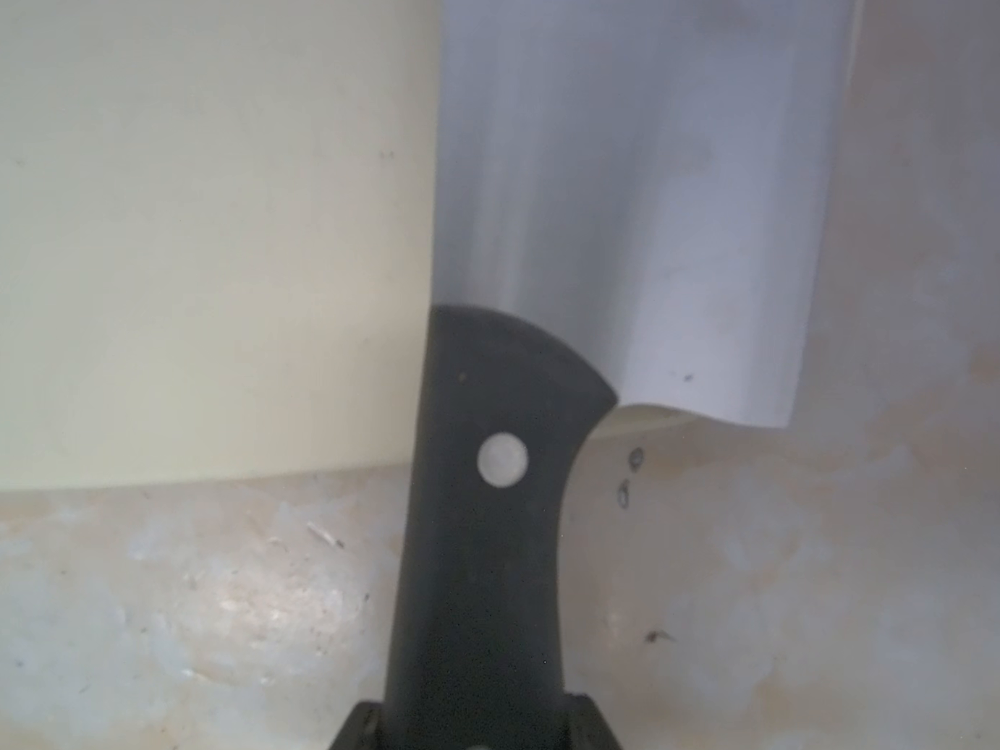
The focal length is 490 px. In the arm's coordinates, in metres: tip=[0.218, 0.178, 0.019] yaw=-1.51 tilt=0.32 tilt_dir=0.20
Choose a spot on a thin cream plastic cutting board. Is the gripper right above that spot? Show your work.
Thin cream plastic cutting board: pixel (79, 232)
Going straight down, the gripper lands at: (470, 698)
Gap right in the picture ~ -0.071 m
Gap up in the picture ~ 0.082 m
Picture right, in the arm's axes = (cos(yaw), sin(yaw)) = (cos(-1.51), sin(-1.51)) = (0.061, -0.998)
Picture up, in the arm's axes = (-sin(yaw), cos(yaw)) = (0.998, 0.061)
Move = gap right * picture right + gap up * picture up = -0.071 * (0.061, -0.998) + 0.082 * (0.998, 0.061) = (0.078, 0.076) m
New position = tip + move = (0.218, 0.178) + (0.078, 0.076) = (0.296, 0.254) m
Length of the move = sqrt(0.078**2 + 0.076**2) = 0.109 m
Lined up (within 0.02 m)? 0.109 >= 0.02, so no
